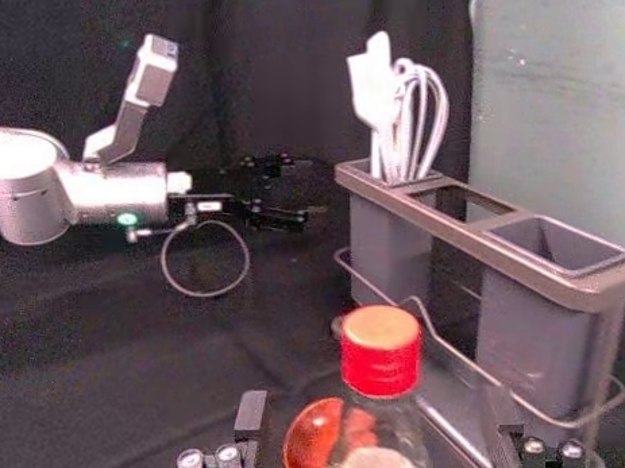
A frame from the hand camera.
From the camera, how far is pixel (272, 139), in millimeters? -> 990 mm
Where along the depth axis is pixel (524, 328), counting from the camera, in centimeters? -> 29 cm
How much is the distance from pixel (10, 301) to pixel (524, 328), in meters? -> 0.51 m
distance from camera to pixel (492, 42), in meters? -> 0.94 m
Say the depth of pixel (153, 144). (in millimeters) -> 911 mm
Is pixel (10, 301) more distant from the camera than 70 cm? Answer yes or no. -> no
